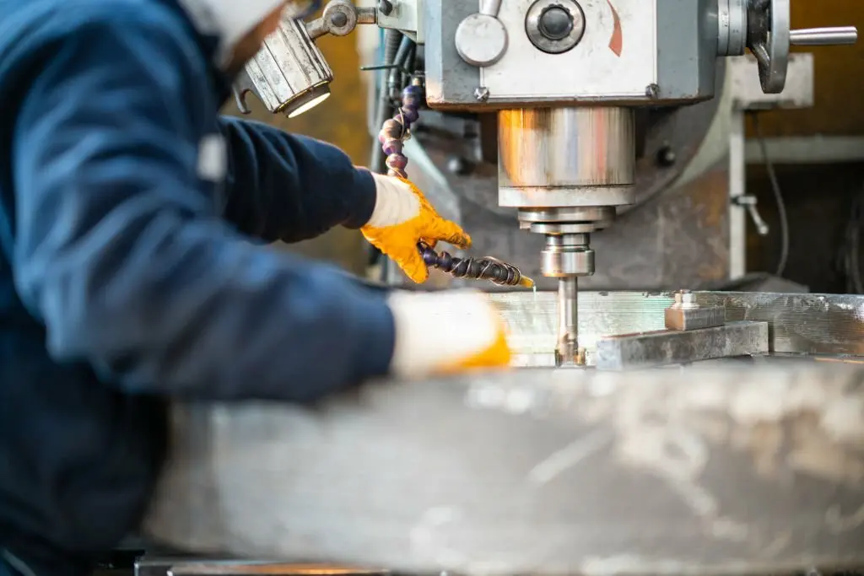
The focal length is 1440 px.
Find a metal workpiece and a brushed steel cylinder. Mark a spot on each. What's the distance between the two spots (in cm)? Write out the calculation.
Metal workpiece: pixel (681, 347), depth ≈ 215.2 cm
Brushed steel cylinder: pixel (567, 156), depth ≈ 219.3 cm
Gap across the image ≈ 33.4 cm
Depth gap = 219.3 - 215.2 = 4.1 cm
Total distance = √(gap across the image² + depth gap²) = √(33.4² + 4.1²) = 33.7 cm
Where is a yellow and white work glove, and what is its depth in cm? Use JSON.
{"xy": [446, 333], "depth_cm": 175.5}
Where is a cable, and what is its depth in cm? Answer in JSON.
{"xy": [777, 196], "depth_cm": 325.0}
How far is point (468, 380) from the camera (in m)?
1.686
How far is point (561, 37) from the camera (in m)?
2.123
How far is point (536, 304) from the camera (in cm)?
268.1
